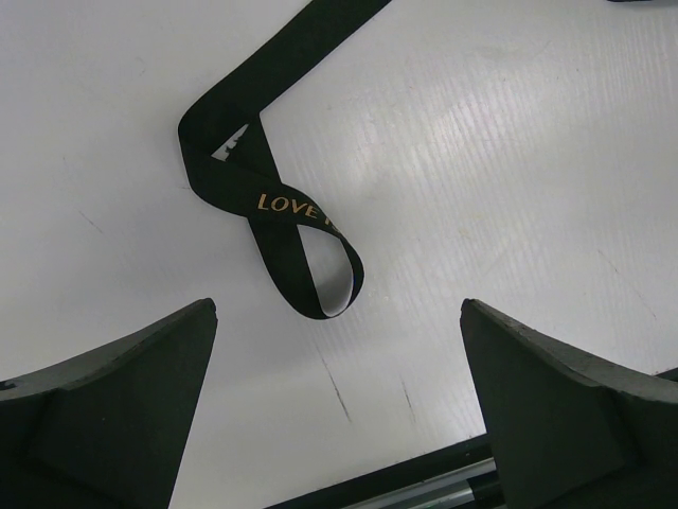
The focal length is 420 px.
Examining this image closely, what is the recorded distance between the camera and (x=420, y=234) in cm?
24.3

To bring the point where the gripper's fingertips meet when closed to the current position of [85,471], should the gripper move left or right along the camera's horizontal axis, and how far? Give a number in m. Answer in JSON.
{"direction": "left", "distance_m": 0.045}

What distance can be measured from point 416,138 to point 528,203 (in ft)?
0.25

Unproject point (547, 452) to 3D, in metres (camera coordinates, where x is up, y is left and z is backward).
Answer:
(-0.040, -0.043, -0.086)

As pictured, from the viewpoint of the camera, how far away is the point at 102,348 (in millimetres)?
97

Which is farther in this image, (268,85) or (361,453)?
(361,453)

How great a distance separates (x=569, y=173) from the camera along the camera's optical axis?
237 mm

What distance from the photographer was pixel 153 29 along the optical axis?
0.21 metres

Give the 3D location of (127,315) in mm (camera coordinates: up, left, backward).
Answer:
(-33, 128, -248)

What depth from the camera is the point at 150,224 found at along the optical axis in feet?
0.77

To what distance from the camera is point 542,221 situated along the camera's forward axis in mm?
243

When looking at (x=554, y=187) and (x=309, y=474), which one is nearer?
(x=554, y=187)

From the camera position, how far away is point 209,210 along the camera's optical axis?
0.23m

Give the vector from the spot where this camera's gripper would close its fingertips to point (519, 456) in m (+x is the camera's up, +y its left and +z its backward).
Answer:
(-0.030, -0.045, 0.049)

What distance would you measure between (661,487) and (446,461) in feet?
0.82

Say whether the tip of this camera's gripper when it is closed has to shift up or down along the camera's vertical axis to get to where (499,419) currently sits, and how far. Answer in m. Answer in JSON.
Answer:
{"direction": "down", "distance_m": 0.026}

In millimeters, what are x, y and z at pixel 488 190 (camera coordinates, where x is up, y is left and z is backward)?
(40, -85, -237)

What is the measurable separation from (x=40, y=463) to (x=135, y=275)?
0.638ft

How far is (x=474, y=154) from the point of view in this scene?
0.23 m

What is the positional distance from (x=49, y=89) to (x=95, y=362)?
0.644 feet

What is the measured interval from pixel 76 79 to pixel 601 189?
295mm

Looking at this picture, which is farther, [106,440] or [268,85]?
[268,85]

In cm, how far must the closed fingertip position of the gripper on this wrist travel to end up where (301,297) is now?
10.1

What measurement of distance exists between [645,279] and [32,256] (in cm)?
36.8

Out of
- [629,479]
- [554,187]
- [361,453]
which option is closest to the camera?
[629,479]

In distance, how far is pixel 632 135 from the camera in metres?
0.23

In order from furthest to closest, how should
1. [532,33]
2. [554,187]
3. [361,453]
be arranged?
[361,453] → [554,187] → [532,33]
